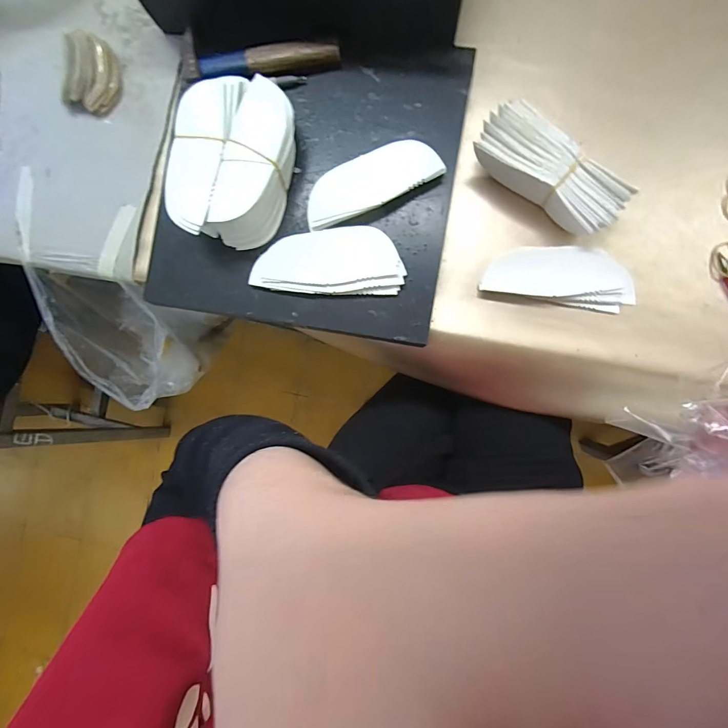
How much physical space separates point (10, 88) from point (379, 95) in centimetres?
43.0

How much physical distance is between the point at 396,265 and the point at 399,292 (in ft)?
0.09

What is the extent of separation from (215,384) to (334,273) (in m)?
0.83

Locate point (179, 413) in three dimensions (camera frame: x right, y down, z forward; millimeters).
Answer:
(-548, 148, 1147)

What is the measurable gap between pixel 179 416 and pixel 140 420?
0.416ft

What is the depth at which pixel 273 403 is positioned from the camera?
110.2 cm

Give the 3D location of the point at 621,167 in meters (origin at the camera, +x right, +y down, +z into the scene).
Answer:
(0.264, -0.201, 0.396)

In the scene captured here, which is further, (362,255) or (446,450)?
(446,450)

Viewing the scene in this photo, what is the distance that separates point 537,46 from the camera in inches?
15.76

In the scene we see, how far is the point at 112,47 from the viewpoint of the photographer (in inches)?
17.11

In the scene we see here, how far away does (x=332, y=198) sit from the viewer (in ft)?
1.25

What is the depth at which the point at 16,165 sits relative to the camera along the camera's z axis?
44.7 cm

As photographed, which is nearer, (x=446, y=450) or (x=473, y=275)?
(x=473, y=275)

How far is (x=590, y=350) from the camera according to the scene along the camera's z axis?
1.304ft

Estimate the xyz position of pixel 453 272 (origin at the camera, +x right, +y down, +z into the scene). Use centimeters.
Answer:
(9.7, -9.9, 41.6)

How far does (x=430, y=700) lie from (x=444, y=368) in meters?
0.36

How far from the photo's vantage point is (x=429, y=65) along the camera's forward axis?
0.39 meters

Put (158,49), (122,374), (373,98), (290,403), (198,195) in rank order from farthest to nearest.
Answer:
(290,403) > (122,374) > (158,49) > (373,98) > (198,195)

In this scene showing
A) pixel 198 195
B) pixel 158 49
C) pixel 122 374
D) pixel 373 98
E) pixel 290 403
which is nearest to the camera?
pixel 198 195

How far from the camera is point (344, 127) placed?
1.298 feet

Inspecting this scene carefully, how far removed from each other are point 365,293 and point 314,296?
0.170 ft

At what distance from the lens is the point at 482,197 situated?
0.41 m

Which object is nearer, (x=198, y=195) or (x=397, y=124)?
(x=198, y=195)
